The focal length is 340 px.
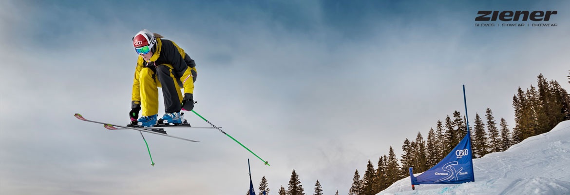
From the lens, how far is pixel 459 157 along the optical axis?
14477 mm

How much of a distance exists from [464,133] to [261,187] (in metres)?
34.4

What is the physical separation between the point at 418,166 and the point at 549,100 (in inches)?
1037

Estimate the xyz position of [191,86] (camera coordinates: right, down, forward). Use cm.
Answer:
(-165, -20, 597)

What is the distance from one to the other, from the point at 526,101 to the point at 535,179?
67976 mm

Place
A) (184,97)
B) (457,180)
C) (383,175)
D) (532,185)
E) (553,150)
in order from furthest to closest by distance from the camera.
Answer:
(383,175)
(553,150)
(457,180)
(532,185)
(184,97)

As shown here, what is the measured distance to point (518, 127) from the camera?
196ft

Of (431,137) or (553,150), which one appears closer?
(553,150)

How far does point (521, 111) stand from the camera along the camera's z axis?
6253 centimetres

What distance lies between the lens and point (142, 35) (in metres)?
5.31

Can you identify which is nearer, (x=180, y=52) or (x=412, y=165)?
(x=180, y=52)

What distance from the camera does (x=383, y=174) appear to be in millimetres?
58750

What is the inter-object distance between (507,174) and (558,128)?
68.3ft

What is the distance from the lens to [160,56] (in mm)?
5742

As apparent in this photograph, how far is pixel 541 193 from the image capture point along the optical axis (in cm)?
955

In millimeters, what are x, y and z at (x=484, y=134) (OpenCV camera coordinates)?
(35503, 6649, 60281)

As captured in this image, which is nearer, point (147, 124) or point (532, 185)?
point (147, 124)

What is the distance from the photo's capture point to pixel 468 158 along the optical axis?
14.3 metres

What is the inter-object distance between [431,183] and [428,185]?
884 cm

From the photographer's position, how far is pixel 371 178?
198 ft

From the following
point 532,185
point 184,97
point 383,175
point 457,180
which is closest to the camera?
point 184,97

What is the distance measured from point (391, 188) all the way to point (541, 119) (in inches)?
1584

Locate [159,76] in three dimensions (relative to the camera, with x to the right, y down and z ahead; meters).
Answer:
(-2.17, -0.37, 5.83)
